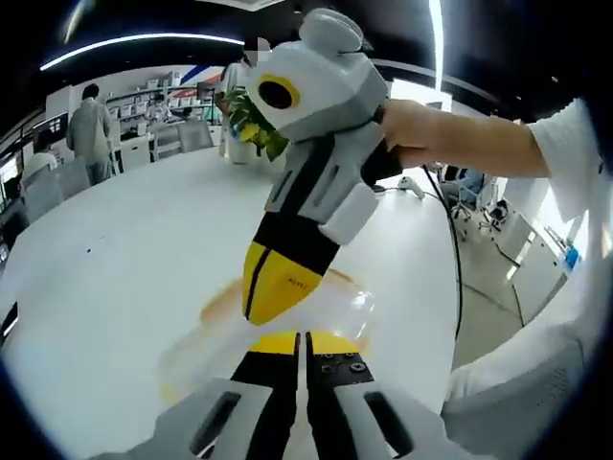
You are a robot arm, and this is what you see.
Q: Going by depth from the camera, is the potted plant at (251, 125) the nearer one relative to the white table at (134, 249)? Return a boolean.
A: false
Q: how much deeper in the frame is the point at (349, 150) than the point at (338, 86)
A: 22 millimeters
Q: Please determine how far apart the white table at (134, 249) and the point at (371, 255) are.
A: 422 millimeters
Q: closest to cam between the point at (371, 255) and the point at (188, 82)?
A: the point at (371, 255)
Q: which is deeper the point at (307, 121) or the point at (180, 144)
A: the point at (180, 144)
Q: Depth of the point at (194, 218) from the viewer?
A: 365 millimeters
